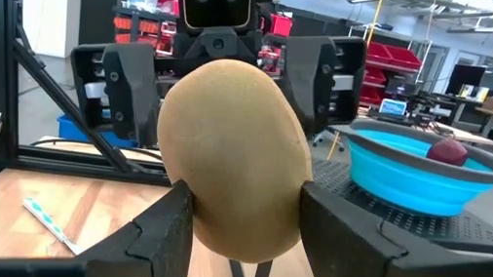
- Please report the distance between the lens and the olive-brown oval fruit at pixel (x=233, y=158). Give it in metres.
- Approximately 0.096 metres.
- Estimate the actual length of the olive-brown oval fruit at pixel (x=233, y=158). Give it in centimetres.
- My estimate is 6.8 centimetres.
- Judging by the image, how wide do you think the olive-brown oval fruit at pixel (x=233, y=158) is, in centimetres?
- 4.2 centimetres, roughly.
